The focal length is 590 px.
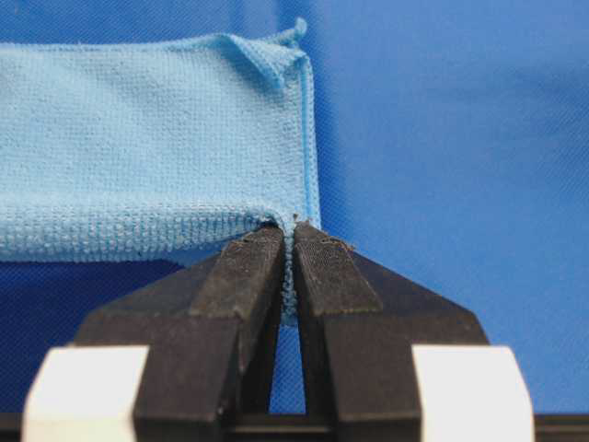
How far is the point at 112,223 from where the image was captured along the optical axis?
168mm

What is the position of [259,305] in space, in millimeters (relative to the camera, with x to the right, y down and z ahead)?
(-5, 16, 107)

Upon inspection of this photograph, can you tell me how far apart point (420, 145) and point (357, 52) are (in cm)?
4.6

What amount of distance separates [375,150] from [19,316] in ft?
0.453

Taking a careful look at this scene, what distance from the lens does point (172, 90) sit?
20.5cm

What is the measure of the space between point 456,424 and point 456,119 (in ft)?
0.576

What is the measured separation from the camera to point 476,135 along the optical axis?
22.6 cm

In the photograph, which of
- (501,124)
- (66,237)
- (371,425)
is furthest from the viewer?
(501,124)

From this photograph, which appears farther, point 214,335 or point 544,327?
point 544,327

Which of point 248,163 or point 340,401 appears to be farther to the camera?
point 248,163

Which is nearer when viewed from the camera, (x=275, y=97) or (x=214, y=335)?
(x=214, y=335)

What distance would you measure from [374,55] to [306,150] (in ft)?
0.202

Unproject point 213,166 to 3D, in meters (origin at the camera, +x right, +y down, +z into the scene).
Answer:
(-0.023, -0.017, 0.196)

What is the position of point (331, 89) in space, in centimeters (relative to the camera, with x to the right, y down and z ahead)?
(1.9, -5.0, 22.9)

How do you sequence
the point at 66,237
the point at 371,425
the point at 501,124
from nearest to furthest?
the point at 371,425
the point at 66,237
the point at 501,124

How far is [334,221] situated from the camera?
0.211 metres

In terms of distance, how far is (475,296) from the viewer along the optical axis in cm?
20.3

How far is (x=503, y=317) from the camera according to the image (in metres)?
0.201

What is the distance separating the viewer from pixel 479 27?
242 millimetres

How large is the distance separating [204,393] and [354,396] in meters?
0.020

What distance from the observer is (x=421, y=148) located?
0.733 ft

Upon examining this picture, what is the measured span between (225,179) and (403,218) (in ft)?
0.221

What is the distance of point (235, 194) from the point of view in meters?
0.192
